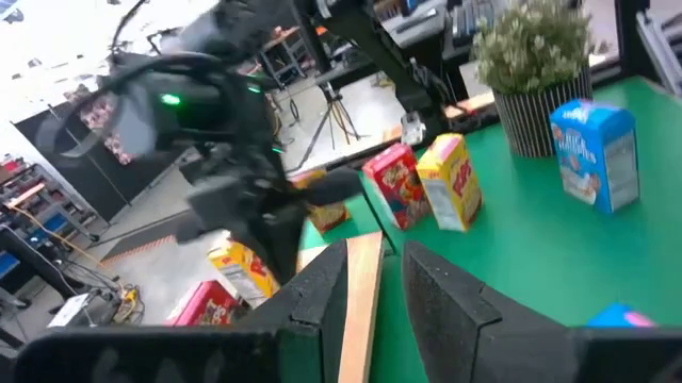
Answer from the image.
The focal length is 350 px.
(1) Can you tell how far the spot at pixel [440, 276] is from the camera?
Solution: Maybe 7.9 cm.
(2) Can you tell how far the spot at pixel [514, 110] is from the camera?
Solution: Maybe 52.9 cm.
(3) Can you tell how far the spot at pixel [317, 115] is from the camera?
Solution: Maybe 464.0 cm.
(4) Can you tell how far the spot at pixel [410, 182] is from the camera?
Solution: Maybe 54.0 cm.
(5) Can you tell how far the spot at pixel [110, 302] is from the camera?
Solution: Maybe 298.2 cm.
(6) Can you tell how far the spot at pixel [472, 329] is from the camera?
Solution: Maybe 6.0 cm.
